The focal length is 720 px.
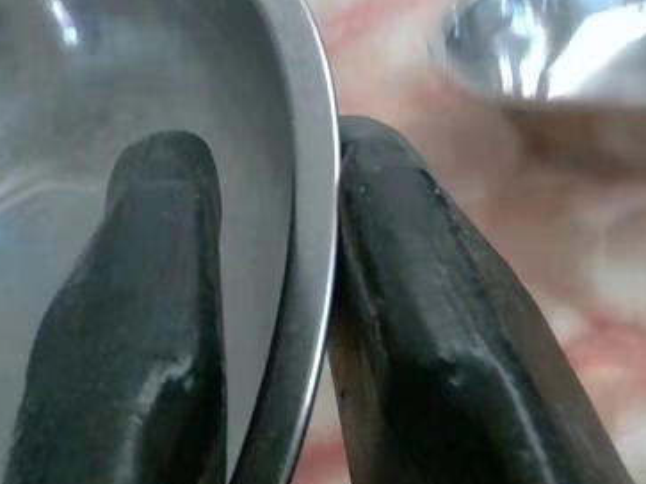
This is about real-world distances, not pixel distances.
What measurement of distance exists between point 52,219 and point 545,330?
139 millimetres

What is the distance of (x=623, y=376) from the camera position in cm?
19.4

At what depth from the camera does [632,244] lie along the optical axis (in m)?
0.227

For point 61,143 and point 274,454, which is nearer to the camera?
point 274,454

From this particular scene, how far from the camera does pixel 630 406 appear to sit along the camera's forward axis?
0.612 ft

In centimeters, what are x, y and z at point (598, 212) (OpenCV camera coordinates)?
(8.7, -1.0, 24.1)

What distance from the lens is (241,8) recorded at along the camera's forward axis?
0.399ft

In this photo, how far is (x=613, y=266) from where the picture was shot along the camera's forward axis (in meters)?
0.223

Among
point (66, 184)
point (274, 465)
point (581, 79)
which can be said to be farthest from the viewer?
point (581, 79)

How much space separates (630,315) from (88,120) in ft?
0.507

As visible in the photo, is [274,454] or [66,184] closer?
[274,454]

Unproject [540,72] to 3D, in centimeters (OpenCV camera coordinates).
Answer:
(8.0, -6.3, 27.4)

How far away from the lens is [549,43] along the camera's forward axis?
10.95 inches

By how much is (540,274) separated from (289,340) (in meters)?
0.175

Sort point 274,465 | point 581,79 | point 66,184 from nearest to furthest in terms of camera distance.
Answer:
point 274,465, point 66,184, point 581,79

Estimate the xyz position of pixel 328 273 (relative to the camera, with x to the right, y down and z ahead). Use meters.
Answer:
(0.000, 0.003, 0.072)

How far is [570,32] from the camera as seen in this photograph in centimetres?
27.9

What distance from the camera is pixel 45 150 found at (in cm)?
18.4

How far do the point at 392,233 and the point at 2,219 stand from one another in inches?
5.92

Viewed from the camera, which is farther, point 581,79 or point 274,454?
point 581,79

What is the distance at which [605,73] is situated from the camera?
0.270 metres
